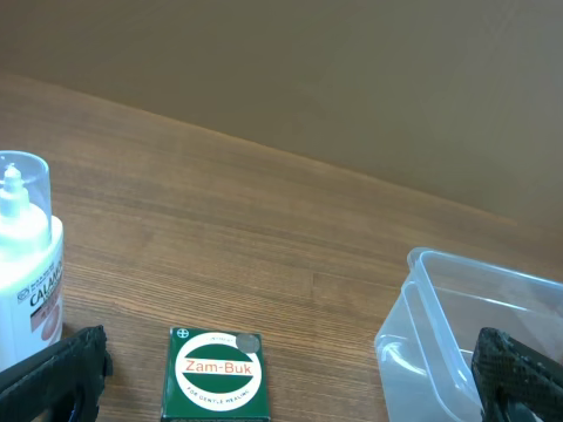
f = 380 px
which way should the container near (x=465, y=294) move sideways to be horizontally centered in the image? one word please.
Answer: left
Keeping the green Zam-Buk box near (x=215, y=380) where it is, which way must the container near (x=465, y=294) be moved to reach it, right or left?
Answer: left
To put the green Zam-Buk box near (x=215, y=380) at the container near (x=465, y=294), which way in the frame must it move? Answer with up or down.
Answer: up
